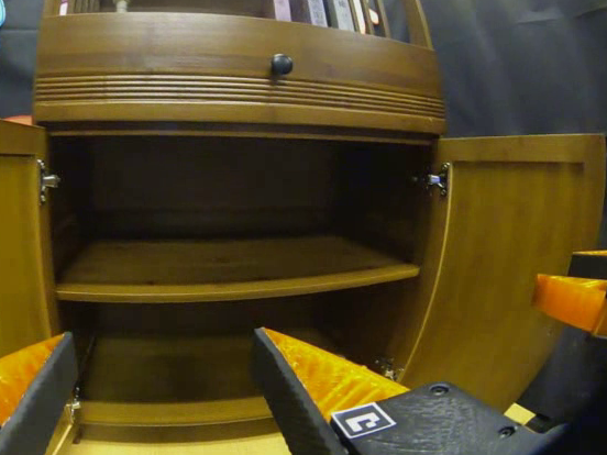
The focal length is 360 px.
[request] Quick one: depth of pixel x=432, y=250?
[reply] 0.509 meters.
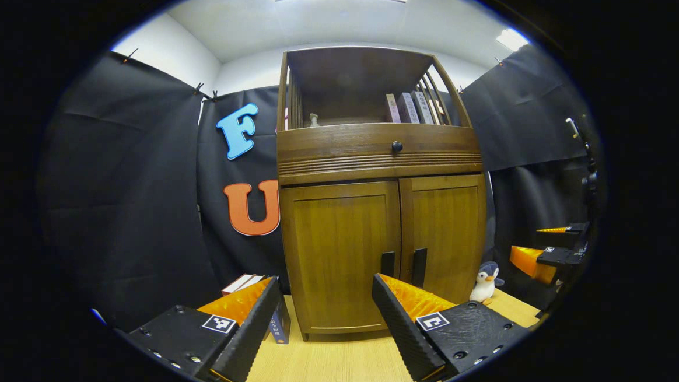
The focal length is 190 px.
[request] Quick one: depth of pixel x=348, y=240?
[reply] 0.387 meters.
